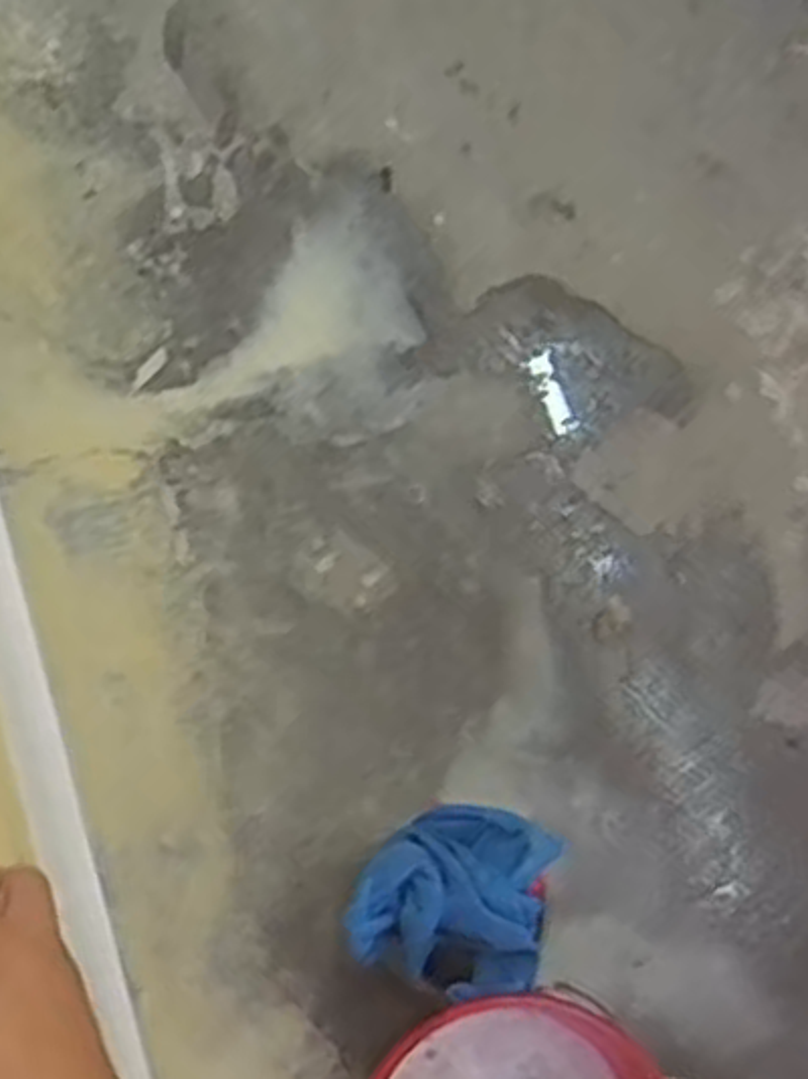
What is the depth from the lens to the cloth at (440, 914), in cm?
109.7
